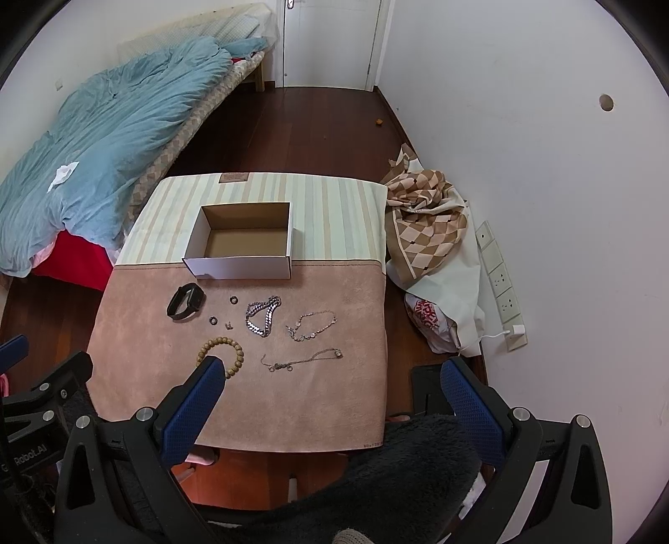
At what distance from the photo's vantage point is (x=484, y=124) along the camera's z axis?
679mm

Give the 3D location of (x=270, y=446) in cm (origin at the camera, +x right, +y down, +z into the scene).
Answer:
(-9.0, 23.5, 31.5)

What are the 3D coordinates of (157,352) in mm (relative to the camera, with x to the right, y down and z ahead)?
(-299, 117, 356)

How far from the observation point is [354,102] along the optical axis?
1.80 meters

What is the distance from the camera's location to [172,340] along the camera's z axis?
0.37m

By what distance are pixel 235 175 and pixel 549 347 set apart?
3.030 ft

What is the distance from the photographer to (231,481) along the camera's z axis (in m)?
0.59

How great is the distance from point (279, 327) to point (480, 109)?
1.00m

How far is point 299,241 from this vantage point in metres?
0.49

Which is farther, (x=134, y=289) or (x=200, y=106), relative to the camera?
(x=200, y=106)

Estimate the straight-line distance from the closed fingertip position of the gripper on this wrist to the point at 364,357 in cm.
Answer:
28.0

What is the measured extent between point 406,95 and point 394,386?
172.7cm

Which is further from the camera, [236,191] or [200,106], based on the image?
[200,106]

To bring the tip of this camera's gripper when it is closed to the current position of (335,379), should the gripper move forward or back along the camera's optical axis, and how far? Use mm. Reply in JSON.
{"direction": "forward", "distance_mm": 244}

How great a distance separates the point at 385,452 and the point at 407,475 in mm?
67

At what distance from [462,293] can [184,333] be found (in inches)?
30.22

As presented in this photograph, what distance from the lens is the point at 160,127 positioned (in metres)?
0.55

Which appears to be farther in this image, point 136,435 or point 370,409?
point 370,409

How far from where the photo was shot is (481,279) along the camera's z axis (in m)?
0.80

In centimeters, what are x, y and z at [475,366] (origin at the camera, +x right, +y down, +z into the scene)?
(51.0, 29.4, 78.9)

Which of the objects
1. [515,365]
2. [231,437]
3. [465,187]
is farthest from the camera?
[465,187]

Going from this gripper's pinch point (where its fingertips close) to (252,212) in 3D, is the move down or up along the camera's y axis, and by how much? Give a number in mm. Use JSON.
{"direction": "up", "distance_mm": 170}

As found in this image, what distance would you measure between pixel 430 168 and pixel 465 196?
1.201ft

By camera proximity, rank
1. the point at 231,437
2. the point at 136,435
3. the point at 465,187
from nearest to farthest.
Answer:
the point at 136,435 < the point at 231,437 < the point at 465,187

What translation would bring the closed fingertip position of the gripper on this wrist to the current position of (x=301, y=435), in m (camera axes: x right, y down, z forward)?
(-0.047, 0.183, 0.198)

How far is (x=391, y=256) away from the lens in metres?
0.87

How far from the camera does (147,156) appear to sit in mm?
524
